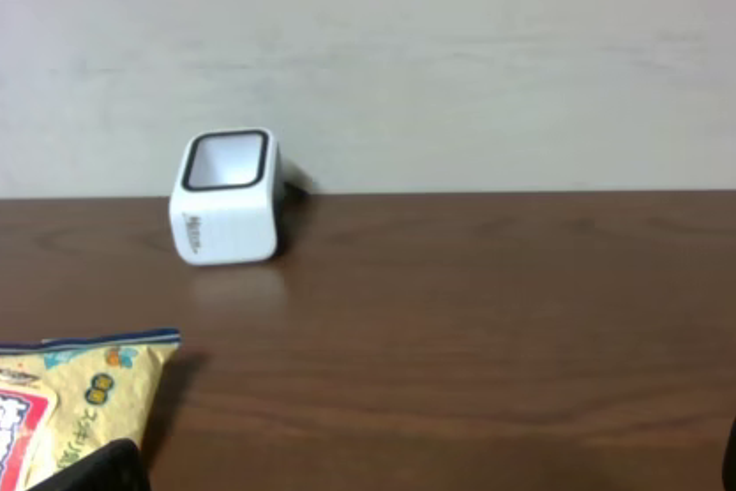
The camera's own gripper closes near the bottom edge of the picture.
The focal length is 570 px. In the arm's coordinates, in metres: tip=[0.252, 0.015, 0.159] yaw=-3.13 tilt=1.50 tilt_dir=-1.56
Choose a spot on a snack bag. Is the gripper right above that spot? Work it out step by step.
Snack bag: pixel (34, 403)
Where the gripper would land: below the picture
Offset right in the picture ≈ -0.210 m
Offset up in the picture ≈ 0.162 m
Picture right, in the arm's axes = (cos(yaw), sin(yaw)) = (cos(-3.13), sin(-3.13)) = (-1.000, -0.012)
Picture up, in the arm's axes = (-sin(yaw), cos(yaw)) = (0.012, -1.000)
Move = offset right * picture right + offset up * picture up = -0.210 * (-1.000, -0.012) + 0.162 * (0.012, -1.000) = (0.212, -0.159) m
Target = tip + move = (0.252, 0.015) + (0.212, -0.159) = (0.464, -0.144) m
Distance to move = sqrt(0.212^2 + (-0.159)^2) = 0.265 m
Lined up (within 0.02 m)? 0.265 >= 0.02, so no
